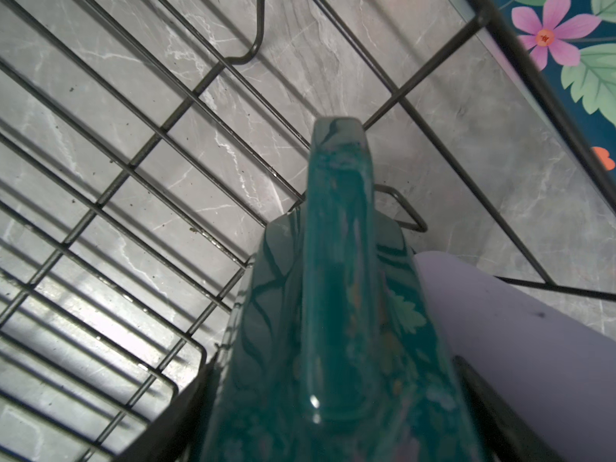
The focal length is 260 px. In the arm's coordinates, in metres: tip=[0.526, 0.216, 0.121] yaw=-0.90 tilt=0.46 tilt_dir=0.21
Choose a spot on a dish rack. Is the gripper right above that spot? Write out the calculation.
Dish rack: at (52, 422)
Where the gripper would land: (303, 289)
Error right in the image ~ -0.155 m
Error up in the image ~ -0.068 m
Image right, in the arm's axes = (cos(yaw), sin(yaw)) = (cos(-0.90), sin(-0.90)) = (0.622, -0.783)
Image up, in the arm's axes = (-sin(yaw), cos(yaw)) = (0.783, 0.622)
Move = error right * image right + error up * image up = -0.155 * (0.622, -0.783) + (-0.068) * (0.783, 0.622) = (-0.150, 0.079) m
Target = tip + move = (0.526, 0.216) + (-0.150, 0.079) = (0.376, 0.295) m
Length of the move = sqrt((-0.150)**2 + 0.079**2) = 0.170 m
Lined up (within 0.02 m)? 0.170 >= 0.02, so no
